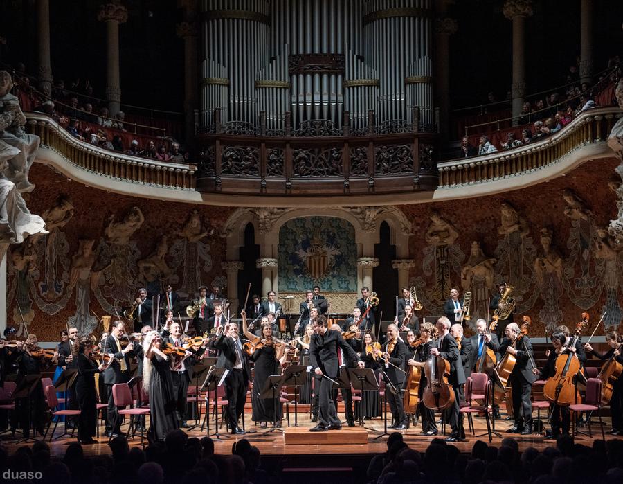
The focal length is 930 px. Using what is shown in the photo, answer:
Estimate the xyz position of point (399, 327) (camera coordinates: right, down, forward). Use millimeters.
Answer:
(1237, 1193, 12969)

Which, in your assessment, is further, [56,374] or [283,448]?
[56,374]

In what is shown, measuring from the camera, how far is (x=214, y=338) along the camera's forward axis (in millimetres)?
11250

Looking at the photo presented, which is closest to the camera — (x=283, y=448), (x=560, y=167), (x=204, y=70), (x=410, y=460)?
(x=410, y=460)

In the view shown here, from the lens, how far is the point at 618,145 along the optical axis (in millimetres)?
11578

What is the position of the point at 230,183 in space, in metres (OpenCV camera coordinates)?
(-1.45, -1.05, 16.48)

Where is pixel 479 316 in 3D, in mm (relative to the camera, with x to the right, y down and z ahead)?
(3024, 1334, 16672)

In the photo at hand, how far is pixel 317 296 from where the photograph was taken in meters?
15.5

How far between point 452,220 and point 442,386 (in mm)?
7234

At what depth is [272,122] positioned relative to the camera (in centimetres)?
1694

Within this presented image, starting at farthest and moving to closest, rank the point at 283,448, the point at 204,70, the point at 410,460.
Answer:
the point at 204,70, the point at 283,448, the point at 410,460

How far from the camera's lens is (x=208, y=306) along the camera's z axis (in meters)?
15.2

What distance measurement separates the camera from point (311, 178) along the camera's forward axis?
55.0 feet

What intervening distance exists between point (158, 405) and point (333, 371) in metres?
2.02

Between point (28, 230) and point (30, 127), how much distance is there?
247cm

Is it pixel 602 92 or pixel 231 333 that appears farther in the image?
pixel 602 92

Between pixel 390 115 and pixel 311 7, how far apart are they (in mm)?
2603

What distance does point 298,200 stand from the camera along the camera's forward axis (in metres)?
16.9

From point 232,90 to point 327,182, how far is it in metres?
2.41

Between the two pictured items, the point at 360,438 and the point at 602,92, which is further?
the point at 602,92

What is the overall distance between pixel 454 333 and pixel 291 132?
674cm

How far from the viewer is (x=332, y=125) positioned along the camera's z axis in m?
16.9

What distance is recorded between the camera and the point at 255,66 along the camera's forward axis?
17031 millimetres
